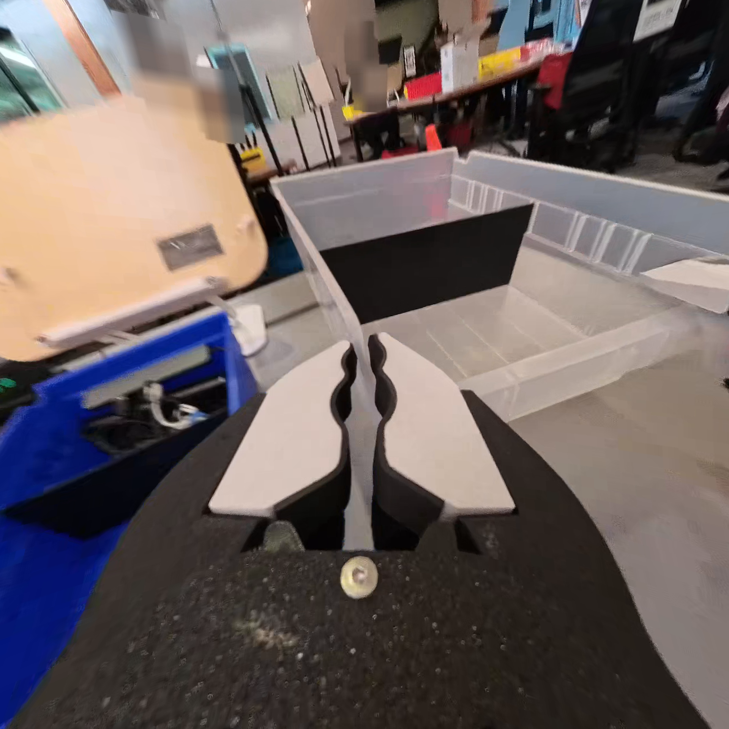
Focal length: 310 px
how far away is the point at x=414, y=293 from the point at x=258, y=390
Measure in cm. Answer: 22.6 cm
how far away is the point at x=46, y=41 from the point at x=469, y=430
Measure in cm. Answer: 666.0 cm
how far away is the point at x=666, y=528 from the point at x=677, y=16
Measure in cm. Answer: 178.3 cm
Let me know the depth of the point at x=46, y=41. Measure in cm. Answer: 373.3 cm
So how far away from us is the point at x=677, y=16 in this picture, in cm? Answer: 104.8 cm
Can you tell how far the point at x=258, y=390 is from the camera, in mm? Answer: 378 mm
